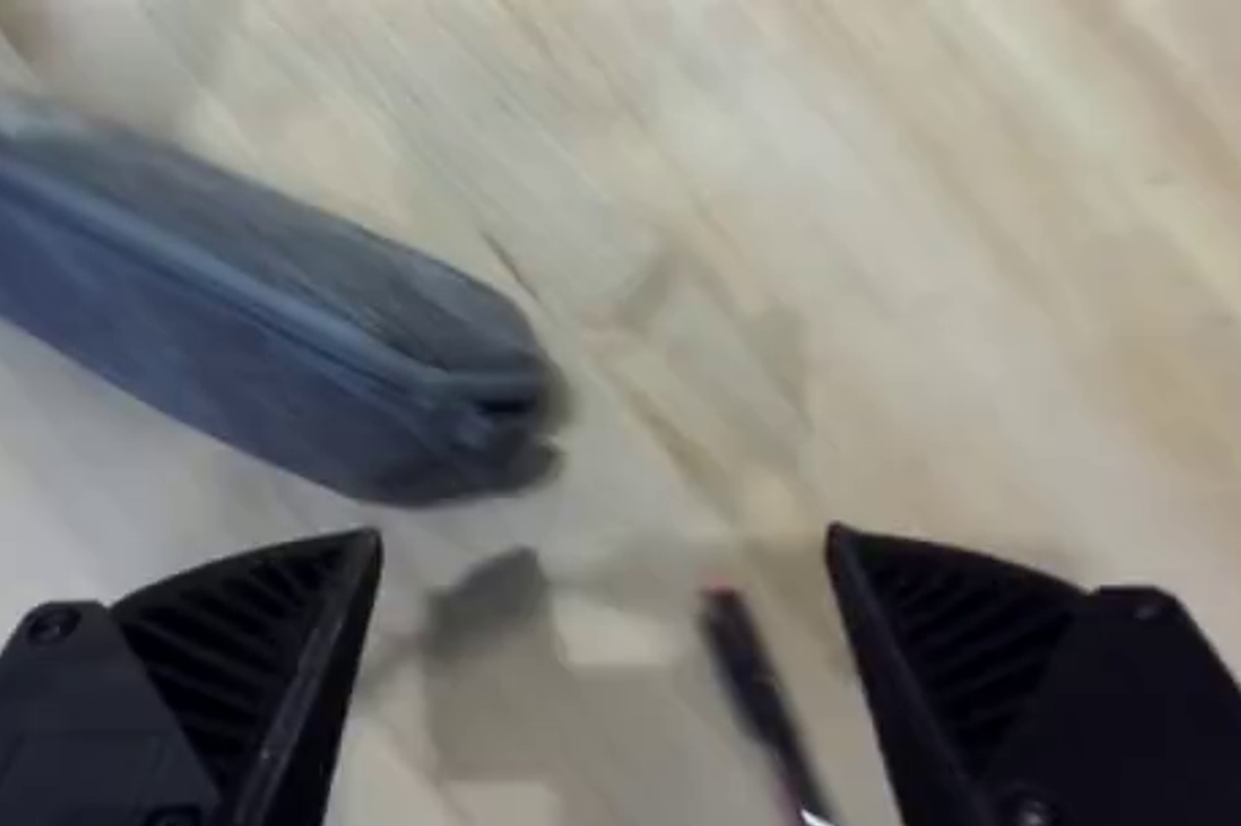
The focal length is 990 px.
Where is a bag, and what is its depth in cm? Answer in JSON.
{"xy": [283, 326], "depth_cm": 26.2}
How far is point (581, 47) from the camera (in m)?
0.357
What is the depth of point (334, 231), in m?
0.302
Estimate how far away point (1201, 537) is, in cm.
34.2
